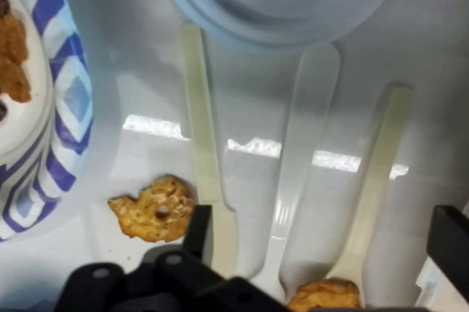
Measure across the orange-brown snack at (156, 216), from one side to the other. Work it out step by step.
True size ~ 2.9 cm
Opposite edges: (145, 189), (167, 241)
Size in the image = sqrt((167 - 145)**2 + (241 - 189)**2) = 56 px
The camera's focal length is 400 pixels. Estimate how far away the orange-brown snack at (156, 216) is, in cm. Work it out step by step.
Distance from the camera = focal length * true size / size in the image = 400 * 2.9 / 56 = 20.7 cm
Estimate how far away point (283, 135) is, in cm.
18.3
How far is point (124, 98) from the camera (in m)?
0.176
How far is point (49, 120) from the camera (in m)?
0.162
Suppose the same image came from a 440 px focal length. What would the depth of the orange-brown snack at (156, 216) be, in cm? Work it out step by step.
Distance from the camera = focal length * true size / size in the image = 440 * 2.9 / 56 = 22.8 cm
